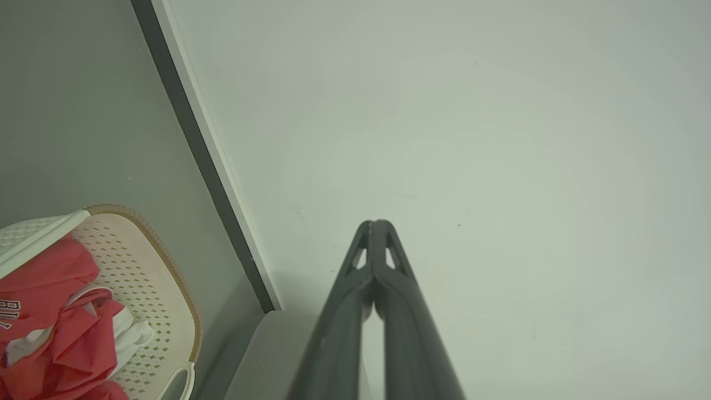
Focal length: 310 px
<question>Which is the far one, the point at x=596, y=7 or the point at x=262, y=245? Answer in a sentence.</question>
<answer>I'd go with the point at x=262, y=245.</answer>
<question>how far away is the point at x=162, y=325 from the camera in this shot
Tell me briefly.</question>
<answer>Looks like 453 mm.</answer>
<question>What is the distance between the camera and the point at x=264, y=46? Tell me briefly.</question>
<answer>Estimated at 565 mm.</answer>
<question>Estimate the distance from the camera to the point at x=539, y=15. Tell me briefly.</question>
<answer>Roughly 491 mm.</answer>
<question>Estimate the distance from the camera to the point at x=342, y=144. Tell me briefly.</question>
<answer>630 mm from the camera.</answer>
